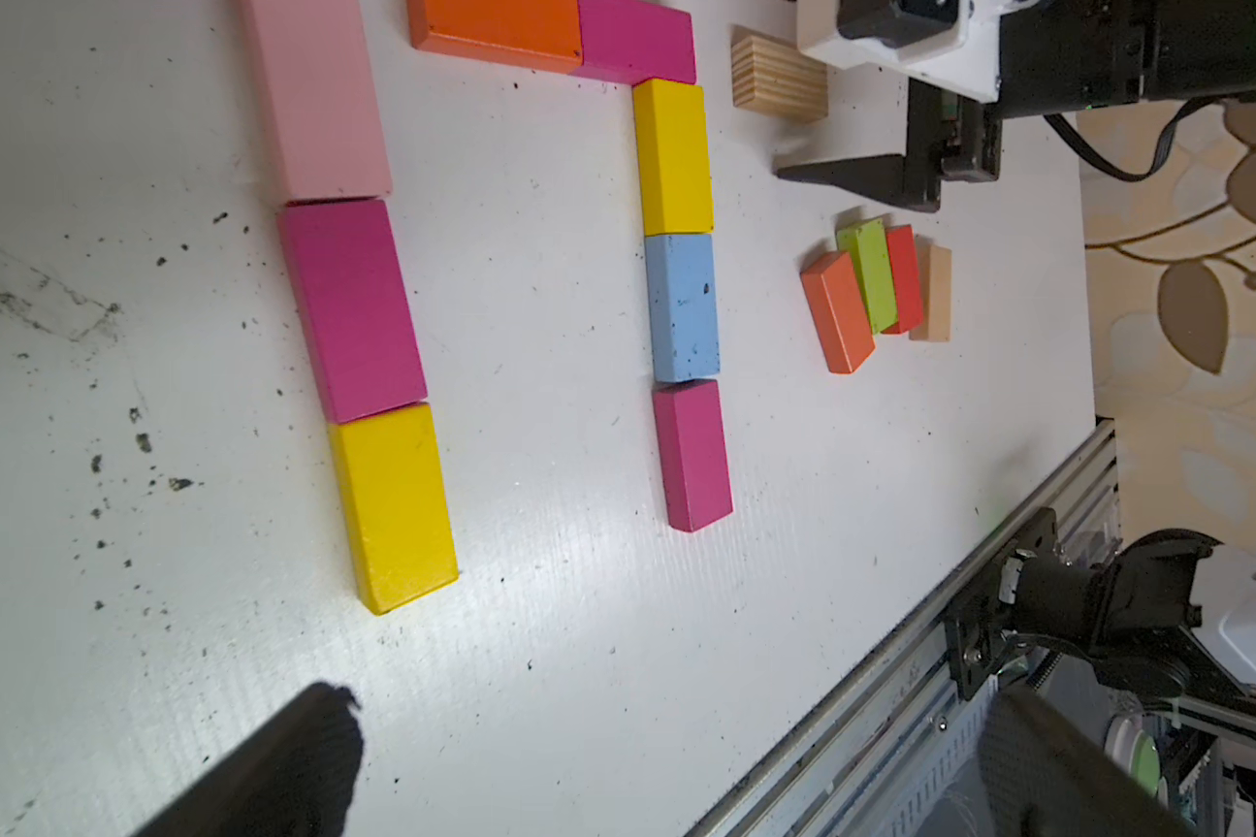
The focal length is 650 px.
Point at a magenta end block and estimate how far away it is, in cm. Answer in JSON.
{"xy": [694, 455], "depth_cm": 28.9}
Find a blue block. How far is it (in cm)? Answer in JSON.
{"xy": [683, 306], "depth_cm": 28.3}
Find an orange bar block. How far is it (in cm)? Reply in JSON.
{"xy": [493, 7], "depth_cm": 22.5}
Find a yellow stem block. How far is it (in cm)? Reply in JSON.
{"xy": [673, 158], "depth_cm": 27.9}
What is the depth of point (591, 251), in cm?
26.8
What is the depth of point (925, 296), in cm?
42.6
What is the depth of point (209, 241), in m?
0.184
